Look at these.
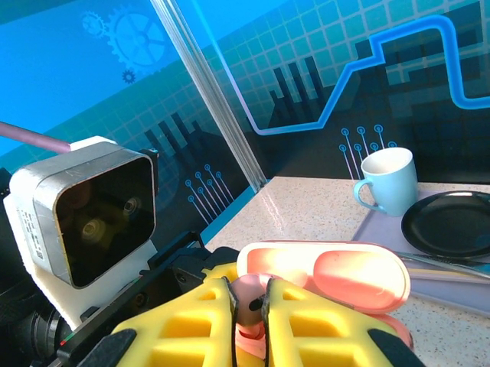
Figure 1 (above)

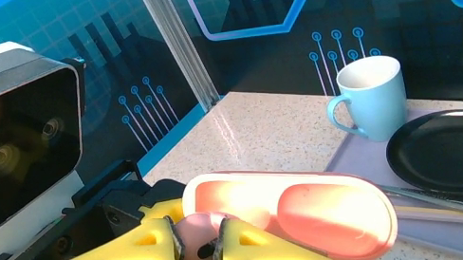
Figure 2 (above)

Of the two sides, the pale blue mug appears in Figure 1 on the right.
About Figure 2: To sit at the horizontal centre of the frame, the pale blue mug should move left.
